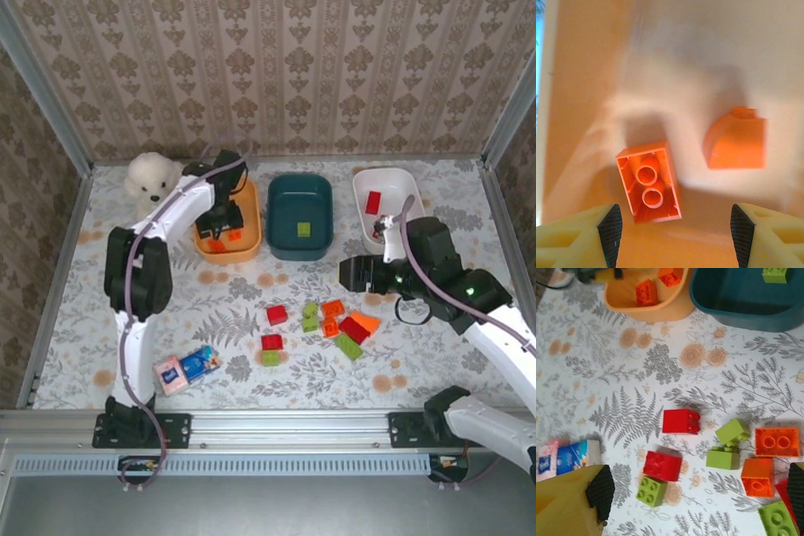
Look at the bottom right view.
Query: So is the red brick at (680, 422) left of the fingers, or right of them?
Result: Confirmed: left.
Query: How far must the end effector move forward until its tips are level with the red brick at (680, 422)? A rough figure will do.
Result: Estimated 0.21 m.
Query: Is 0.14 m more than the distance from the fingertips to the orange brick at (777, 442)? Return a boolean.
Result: False
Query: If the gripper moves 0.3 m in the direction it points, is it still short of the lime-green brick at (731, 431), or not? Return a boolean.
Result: False
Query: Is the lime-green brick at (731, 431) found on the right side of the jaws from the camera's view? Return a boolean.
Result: True
